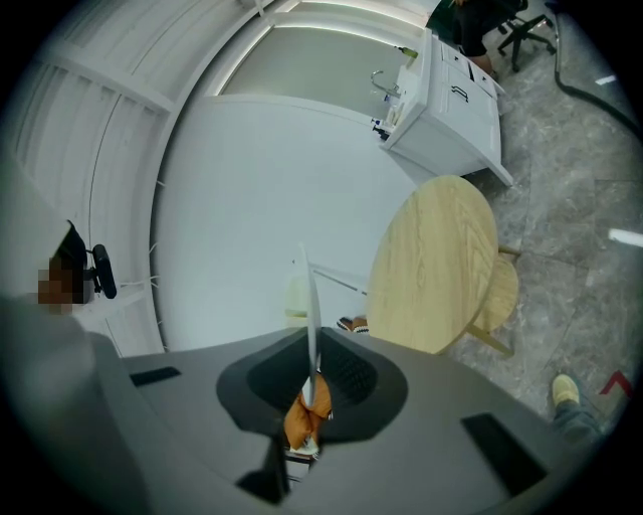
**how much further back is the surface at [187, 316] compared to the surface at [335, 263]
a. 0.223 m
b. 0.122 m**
a. 0.223 m

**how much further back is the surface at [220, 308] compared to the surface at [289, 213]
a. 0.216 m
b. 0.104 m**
a. 0.216 m

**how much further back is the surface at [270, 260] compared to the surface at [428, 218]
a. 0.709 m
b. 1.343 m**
a. 0.709 m

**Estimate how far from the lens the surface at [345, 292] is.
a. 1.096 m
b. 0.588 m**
a. 1.096 m

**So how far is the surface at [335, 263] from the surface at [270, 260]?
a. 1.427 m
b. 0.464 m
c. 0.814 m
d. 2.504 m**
b. 0.464 m

